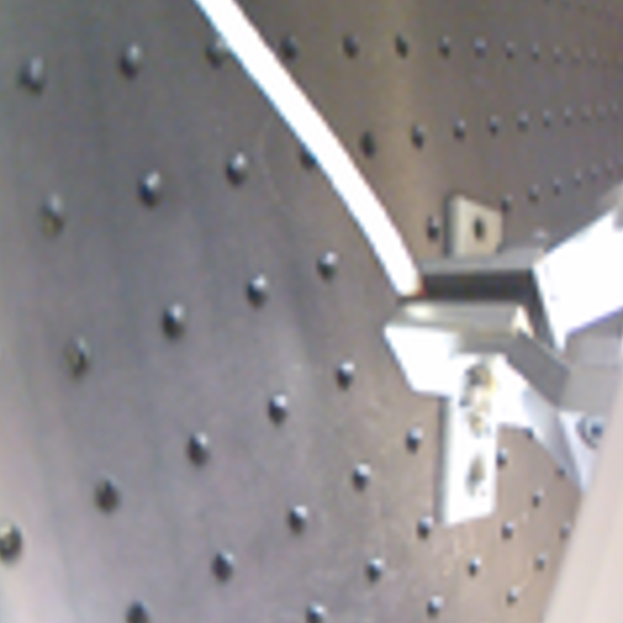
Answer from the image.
please estimate depth for the surface at (451, 81)
Use inches.
Answer: The surface at (451, 81) sits about 8.0 inches away.
The surface at (435, 250) is how far from the camera? Use inches.
Answer: Around 7.6 inches.
Please report the distance between the lens and the surface at (29, 335). Use inches.
Answer: About 4.4 inches from the camera.
depth of the surface at (546, 65)
Use inches.
Answer: Close to 10.0 inches.
How far back from the lens is the surface at (250, 87)? Use inches.
Answer: 5.8 inches, roughly.
The surface at (29, 293) is how far from the camera? Use inches.
Answer: Around 4.4 inches.
camera to the surface at (303, 604) distance pls
Use inches.
Answer: Looks like 6.0 inches.
